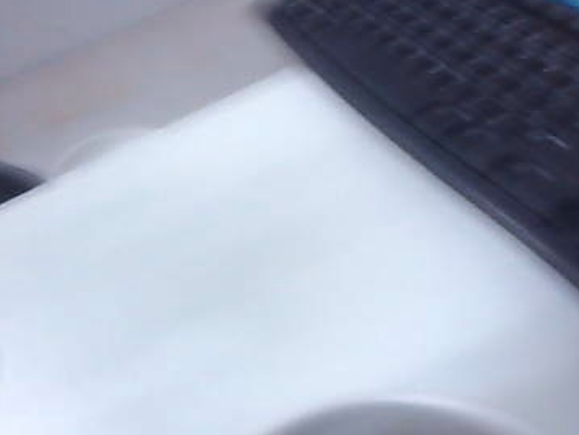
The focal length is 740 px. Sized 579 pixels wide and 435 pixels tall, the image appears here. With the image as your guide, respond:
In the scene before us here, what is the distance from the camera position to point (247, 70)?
57.2cm

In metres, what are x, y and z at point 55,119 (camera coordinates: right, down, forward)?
(-0.181, -0.076, 0.580)

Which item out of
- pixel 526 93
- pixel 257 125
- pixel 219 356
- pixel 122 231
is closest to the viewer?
pixel 219 356

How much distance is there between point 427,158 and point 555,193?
6.9cm

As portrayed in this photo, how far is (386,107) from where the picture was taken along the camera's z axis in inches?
15.23

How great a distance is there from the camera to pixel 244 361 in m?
0.316

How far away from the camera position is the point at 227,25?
0.631 meters

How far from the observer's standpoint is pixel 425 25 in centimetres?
43.2

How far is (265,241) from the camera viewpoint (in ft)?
1.205

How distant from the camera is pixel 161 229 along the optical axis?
39.2 centimetres

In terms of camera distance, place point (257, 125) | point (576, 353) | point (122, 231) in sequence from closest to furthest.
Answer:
point (576, 353)
point (122, 231)
point (257, 125)

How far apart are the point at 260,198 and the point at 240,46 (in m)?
0.245

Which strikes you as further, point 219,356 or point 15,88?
point 15,88

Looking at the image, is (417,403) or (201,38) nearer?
(417,403)

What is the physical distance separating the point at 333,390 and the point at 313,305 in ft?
0.151

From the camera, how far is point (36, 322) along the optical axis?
0.363 meters

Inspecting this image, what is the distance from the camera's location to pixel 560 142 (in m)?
0.330

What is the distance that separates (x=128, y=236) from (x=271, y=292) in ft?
0.317

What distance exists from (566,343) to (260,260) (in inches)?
5.71

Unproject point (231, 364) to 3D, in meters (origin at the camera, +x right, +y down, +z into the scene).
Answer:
(-0.025, 0.063, 0.316)

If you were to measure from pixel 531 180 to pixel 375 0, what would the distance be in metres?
0.198

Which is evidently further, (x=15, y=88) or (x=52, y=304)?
(x=15, y=88)

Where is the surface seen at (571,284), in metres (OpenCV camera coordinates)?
(0.114, 0.027, 0.296)
